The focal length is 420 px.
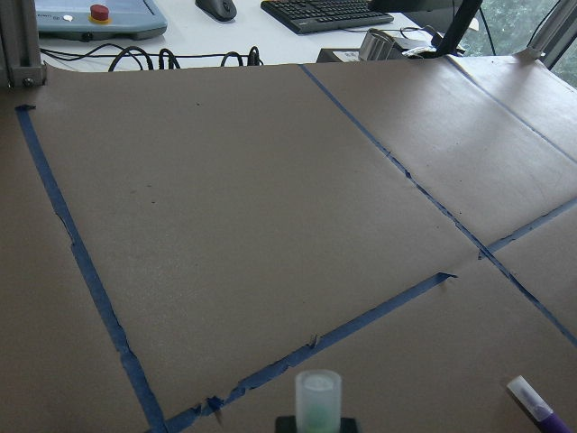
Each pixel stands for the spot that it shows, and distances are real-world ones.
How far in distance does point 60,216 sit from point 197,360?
0.169 metres

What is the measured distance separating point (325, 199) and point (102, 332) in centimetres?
26.3

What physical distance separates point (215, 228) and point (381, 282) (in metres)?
0.168

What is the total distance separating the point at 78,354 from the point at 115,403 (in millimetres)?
42

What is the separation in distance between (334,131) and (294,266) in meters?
0.249

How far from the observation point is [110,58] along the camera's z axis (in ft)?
2.300

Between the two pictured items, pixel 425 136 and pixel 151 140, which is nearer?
pixel 151 140

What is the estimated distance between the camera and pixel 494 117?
76.7 centimetres

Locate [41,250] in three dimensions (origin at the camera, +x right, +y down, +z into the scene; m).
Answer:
(-0.191, 0.024, 0.322)

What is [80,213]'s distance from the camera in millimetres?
356

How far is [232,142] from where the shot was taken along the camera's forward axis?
485 millimetres

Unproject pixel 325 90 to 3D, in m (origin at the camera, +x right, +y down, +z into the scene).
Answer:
(0.055, -0.195, 0.639)

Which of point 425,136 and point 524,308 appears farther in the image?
point 425,136

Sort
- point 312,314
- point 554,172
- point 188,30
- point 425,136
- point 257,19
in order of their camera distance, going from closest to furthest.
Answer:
point 312,314, point 425,136, point 554,172, point 188,30, point 257,19

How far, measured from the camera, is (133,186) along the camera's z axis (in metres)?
0.395

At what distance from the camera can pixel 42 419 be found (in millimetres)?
249

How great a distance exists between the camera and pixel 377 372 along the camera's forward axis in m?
0.341

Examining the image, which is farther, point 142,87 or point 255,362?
point 142,87

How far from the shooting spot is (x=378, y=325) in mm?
373

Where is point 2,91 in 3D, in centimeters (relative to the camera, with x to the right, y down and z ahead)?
(-29.0, -12.9, 42.2)

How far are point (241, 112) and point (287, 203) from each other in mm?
159

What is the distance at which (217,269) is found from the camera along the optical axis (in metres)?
0.361

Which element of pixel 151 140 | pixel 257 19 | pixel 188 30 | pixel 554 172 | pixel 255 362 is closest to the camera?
pixel 255 362
